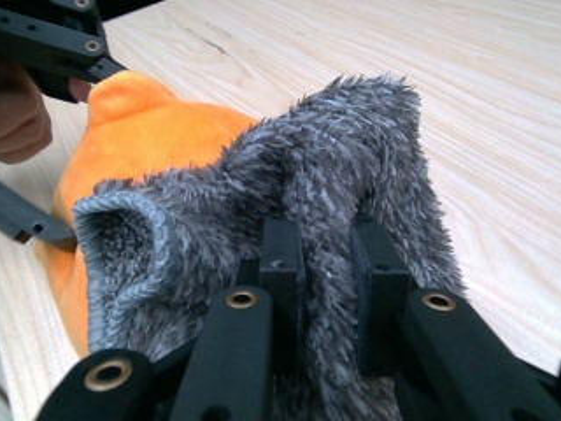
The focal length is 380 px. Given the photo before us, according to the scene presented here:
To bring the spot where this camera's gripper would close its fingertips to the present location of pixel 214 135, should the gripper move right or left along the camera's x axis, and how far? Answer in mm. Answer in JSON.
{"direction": "left", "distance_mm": 30}

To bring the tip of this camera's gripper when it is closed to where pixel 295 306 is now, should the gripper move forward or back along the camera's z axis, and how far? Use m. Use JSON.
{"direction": "back", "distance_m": 0.039}

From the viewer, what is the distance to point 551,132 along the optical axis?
270mm

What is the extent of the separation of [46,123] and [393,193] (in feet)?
0.655

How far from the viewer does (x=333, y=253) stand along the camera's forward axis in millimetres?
87

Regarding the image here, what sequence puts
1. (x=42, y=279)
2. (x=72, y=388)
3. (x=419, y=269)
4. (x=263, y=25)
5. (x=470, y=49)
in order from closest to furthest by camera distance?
1. (x=72, y=388)
2. (x=419, y=269)
3. (x=42, y=279)
4. (x=470, y=49)
5. (x=263, y=25)

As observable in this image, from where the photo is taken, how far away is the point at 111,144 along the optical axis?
135 mm

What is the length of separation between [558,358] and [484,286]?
0.141 feet

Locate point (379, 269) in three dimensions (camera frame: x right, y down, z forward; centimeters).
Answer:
(1.9, 1.1, 7.4)

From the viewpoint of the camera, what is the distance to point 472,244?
8.52 inches

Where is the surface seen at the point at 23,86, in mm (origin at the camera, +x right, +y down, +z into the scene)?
(-126, -61, 185)

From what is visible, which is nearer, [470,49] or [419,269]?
[419,269]

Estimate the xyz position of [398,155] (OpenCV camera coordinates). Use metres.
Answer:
(0.031, -0.015, 0.101)

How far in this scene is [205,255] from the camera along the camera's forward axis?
0.091 metres

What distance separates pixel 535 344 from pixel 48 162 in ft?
1.151

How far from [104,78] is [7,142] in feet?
0.286

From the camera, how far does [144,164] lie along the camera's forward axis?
126mm

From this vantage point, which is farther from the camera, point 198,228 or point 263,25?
point 263,25

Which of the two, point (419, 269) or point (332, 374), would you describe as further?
point (419, 269)

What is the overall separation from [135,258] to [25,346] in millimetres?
159

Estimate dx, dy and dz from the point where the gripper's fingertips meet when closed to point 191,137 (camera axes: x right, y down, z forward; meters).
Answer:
(-0.038, -0.030, 0.012)

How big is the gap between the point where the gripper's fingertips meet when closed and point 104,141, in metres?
0.082

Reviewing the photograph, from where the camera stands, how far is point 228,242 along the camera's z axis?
9.7 centimetres

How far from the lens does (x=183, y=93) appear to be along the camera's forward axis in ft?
1.175

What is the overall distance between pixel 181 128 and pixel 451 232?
169mm

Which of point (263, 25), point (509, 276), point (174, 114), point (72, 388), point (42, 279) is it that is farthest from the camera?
point (263, 25)

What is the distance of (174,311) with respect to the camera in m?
0.091
